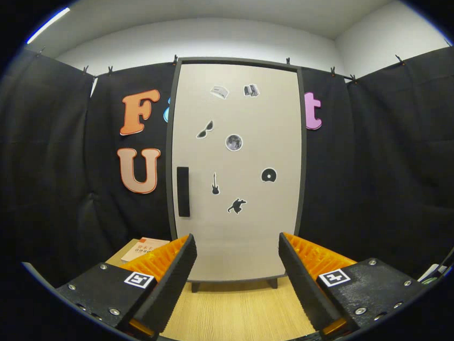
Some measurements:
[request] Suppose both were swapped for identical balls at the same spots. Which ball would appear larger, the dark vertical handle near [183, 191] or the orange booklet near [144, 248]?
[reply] the dark vertical handle
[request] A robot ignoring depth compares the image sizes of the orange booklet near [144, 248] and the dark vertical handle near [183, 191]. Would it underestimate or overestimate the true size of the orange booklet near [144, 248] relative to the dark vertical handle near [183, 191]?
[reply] underestimate
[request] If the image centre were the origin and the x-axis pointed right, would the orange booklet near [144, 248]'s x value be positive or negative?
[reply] negative
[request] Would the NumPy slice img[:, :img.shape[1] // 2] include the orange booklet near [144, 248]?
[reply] yes
